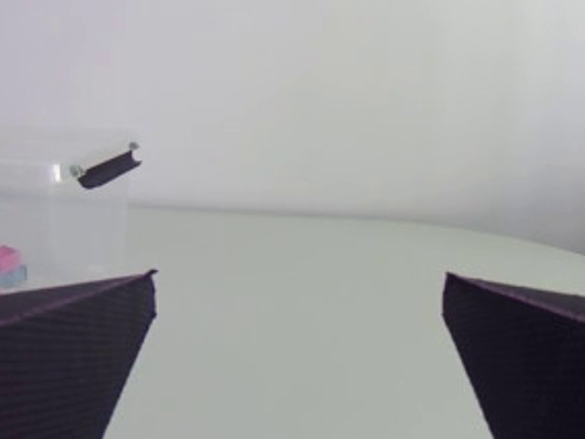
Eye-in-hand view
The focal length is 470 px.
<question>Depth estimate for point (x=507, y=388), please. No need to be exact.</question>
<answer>8 cm.</answer>
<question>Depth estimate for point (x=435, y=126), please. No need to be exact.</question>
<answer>77 cm.</answer>
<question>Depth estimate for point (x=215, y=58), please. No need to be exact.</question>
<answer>73 cm.</answer>
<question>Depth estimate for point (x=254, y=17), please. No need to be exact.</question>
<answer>71 cm.</answer>
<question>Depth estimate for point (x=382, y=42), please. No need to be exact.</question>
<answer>72 cm.</answer>
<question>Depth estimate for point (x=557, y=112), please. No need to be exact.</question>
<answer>76 cm.</answer>
